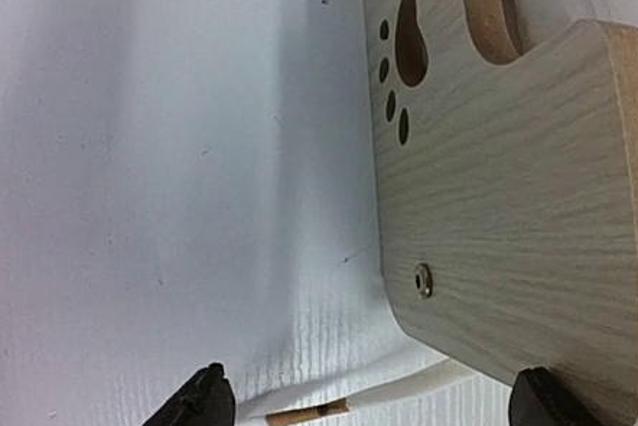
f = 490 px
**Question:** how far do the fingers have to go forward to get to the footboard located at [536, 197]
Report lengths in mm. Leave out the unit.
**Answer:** 20

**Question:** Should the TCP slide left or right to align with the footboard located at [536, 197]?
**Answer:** right

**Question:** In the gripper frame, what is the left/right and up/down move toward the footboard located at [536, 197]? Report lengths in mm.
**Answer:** right 32; up 37

